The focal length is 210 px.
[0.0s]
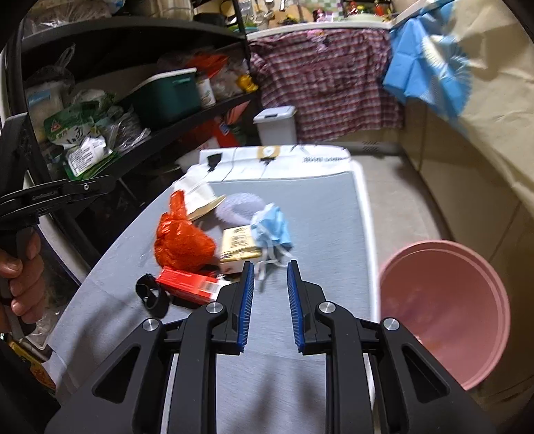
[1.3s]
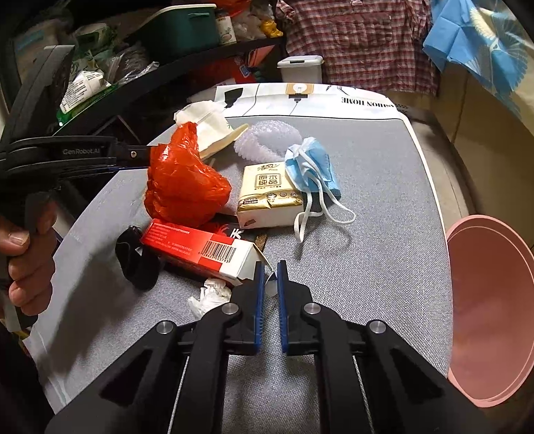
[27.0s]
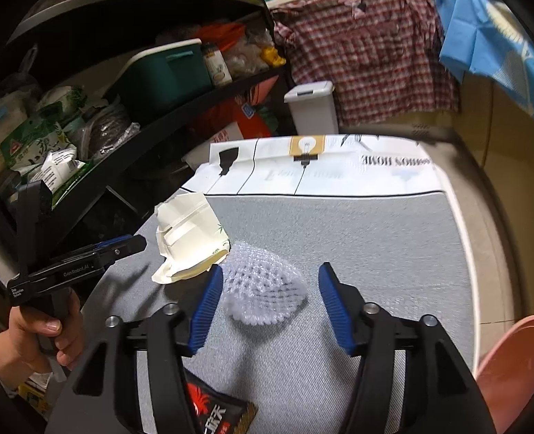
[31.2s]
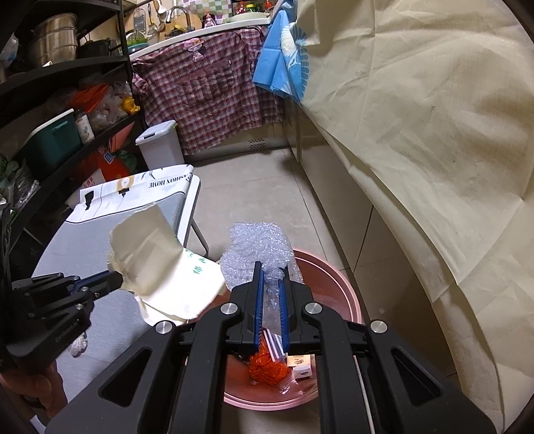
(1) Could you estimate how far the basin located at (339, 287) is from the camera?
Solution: 28.6 centimetres.
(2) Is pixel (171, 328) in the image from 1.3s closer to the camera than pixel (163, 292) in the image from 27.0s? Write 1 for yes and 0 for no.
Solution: 1
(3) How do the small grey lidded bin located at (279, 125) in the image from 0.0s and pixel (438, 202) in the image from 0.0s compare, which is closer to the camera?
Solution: Pixel (438, 202) in the image from 0.0s.
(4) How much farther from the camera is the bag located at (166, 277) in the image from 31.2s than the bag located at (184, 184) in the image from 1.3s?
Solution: 4.8 centimetres.
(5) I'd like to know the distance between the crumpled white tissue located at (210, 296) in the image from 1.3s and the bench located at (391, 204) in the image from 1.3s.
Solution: 16.9 centimetres.
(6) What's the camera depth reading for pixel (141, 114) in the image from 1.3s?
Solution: 46.9 centimetres.
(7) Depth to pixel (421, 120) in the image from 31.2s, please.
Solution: 11.6 centimetres.
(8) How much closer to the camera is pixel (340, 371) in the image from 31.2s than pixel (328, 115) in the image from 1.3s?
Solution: 27.9 centimetres.
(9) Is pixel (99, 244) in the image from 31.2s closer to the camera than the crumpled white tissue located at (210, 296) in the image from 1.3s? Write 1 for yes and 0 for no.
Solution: 0
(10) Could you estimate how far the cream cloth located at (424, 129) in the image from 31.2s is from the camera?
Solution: 11.5 centimetres.
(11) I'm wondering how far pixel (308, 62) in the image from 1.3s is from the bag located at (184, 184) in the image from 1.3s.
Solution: 87.5 centimetres.
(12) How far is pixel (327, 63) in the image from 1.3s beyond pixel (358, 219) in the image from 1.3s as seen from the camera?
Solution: 66.0 centimetres.
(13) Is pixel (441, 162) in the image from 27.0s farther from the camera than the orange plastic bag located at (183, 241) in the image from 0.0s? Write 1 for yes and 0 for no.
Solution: 1
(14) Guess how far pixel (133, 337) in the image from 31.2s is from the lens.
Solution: 19.3 centimetres.
